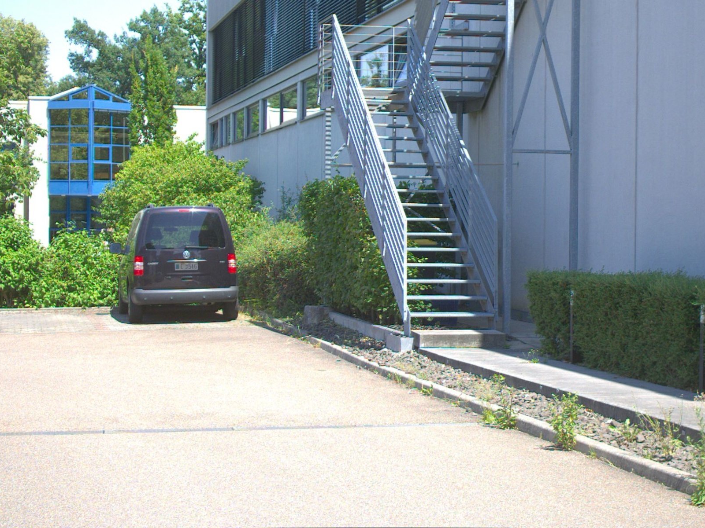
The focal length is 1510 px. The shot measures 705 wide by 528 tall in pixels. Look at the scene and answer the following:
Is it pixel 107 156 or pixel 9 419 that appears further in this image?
pixel 107 156

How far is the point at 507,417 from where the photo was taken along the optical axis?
12145mm

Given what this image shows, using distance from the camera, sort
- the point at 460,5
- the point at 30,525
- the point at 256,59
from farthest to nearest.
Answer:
1. the point at 256,59
2. the point at 460,5
3. the point at 30,525

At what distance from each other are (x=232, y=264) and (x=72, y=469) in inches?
550

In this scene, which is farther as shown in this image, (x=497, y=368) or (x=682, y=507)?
(x=497, y=368)

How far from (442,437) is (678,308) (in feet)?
8.36

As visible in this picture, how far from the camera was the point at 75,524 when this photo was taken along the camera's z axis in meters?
8.11

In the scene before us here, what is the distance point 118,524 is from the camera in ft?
26.6

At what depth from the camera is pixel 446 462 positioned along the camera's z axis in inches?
403

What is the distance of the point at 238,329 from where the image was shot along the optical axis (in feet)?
73.6

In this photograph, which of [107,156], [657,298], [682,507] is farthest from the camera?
[107,156]

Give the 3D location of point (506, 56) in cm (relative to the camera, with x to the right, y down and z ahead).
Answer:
(219, -292, 2135)

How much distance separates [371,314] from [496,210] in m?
3.84

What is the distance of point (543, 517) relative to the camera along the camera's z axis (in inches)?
326

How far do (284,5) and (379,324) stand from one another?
2332 centimetres

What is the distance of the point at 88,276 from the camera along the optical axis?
90.8ft

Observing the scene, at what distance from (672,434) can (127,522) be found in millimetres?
3627

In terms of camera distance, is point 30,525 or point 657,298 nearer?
point 30,525

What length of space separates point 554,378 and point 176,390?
3784 mm

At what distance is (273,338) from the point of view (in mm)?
20864

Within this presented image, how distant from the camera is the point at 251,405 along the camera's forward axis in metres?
13.7

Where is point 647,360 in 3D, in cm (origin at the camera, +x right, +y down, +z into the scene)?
(261, 85, 1336)

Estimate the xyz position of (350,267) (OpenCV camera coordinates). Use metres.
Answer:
(-0.02, 0.05, 20.38)
